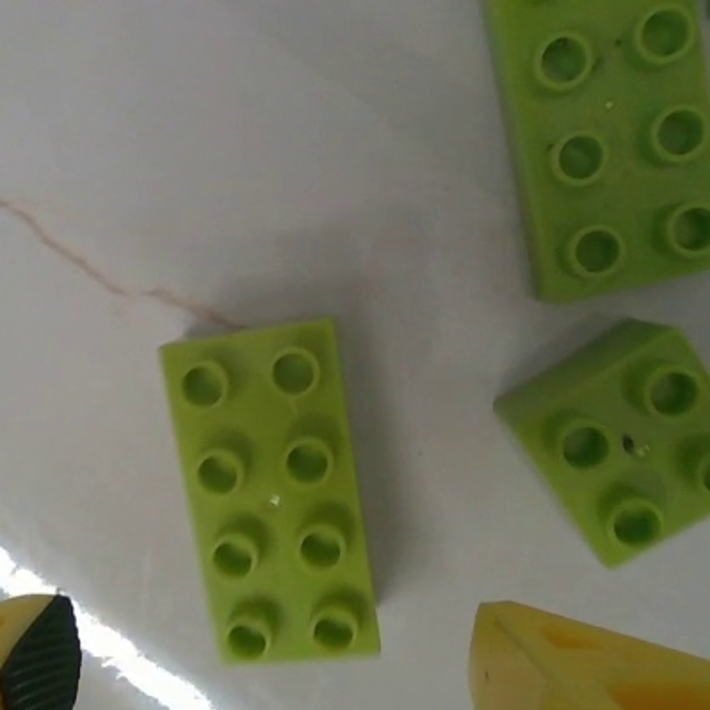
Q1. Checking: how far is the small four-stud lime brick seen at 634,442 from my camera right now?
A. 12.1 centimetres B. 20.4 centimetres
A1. A.

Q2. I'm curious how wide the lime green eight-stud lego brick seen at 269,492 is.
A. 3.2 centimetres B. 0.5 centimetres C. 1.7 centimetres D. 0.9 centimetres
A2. A.

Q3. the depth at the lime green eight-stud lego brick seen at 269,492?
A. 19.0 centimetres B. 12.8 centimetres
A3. B.

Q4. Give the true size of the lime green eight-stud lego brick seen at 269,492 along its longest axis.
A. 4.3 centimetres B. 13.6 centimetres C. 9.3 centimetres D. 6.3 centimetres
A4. D.

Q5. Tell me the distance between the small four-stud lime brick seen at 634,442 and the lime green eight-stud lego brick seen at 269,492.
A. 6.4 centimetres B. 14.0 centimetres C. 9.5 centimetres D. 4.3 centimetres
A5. A.

